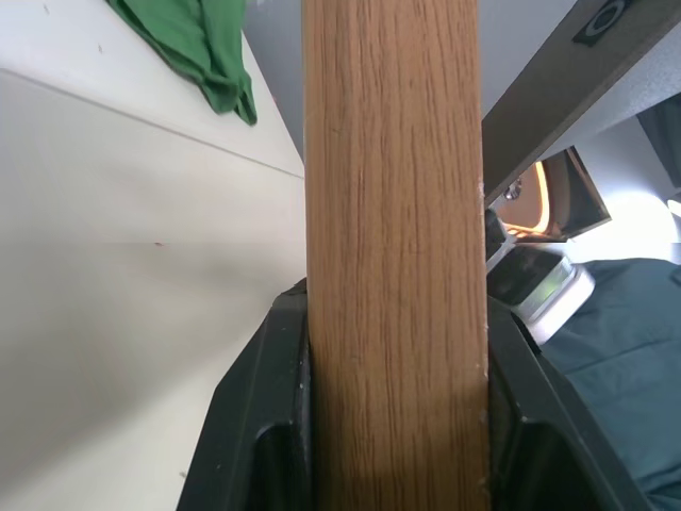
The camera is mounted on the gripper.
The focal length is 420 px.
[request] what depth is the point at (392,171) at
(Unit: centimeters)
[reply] 6.8cm
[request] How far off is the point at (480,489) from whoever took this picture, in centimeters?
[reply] 6.3cm
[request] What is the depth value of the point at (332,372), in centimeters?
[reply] 6.7cm
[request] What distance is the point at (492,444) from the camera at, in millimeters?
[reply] 63mm
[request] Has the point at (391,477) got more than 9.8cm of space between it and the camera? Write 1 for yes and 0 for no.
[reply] 0
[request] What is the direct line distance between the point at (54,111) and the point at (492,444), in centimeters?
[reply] 27.2cm
